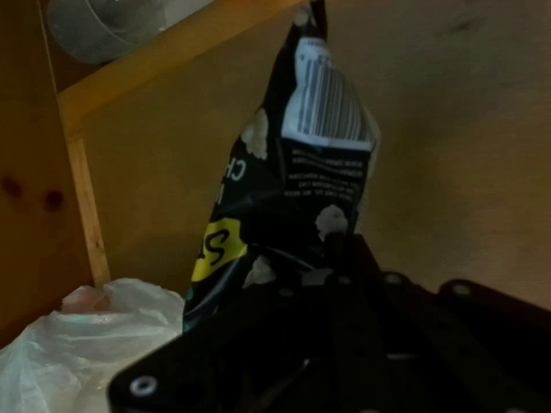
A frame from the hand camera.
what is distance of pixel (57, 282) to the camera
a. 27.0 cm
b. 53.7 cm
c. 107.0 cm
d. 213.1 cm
b. 53.7 cm
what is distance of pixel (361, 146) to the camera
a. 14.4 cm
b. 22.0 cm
a. 14.4 cm
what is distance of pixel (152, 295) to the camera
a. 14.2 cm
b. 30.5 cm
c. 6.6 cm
b. 30.5 cm
